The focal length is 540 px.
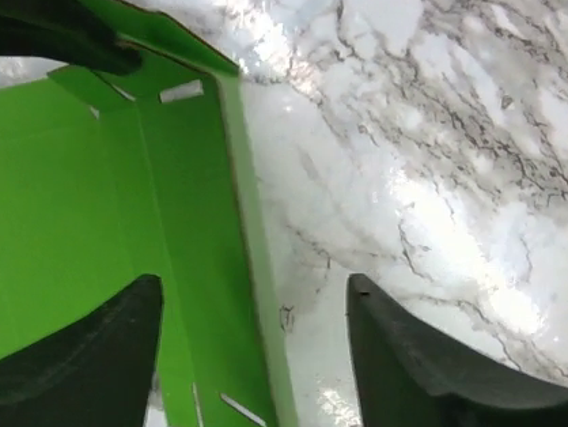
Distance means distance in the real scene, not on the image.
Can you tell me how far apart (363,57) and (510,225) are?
0.109m

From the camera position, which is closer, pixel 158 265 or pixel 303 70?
pixel 158 265

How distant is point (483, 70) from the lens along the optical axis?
10.14 inches

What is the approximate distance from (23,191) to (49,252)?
0.032 meters

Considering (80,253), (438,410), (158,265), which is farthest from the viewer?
(80,253)

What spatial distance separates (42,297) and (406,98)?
20.6cm

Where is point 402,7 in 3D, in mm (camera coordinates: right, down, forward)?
(57, -99, 256)

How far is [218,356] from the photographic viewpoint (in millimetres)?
209

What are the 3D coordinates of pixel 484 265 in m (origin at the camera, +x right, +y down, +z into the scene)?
(0.099, 0.026, 0.266)

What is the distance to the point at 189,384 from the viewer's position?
0.232 m

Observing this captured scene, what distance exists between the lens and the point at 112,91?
0.677 feet

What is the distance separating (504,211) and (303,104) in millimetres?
112

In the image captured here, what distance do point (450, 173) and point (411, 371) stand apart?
0.640 feet

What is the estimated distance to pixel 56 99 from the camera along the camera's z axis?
0.794 ft

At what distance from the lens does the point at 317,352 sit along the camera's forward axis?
0.273 m

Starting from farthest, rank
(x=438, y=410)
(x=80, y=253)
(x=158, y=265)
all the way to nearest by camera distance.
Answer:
(x=80, y=253)
(x=158, y=265)
(x=438, y=410)

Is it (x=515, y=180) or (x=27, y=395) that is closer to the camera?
(x=27, y=395)

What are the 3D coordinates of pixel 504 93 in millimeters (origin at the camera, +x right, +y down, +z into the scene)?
(106, -58, 258)

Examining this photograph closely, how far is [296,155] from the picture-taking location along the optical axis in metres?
0.264

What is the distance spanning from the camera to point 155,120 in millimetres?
196

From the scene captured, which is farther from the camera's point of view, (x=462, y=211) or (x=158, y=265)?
(x=462, y=211)

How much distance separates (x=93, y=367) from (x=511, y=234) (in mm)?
225

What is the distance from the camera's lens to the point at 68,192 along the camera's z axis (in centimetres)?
24.8
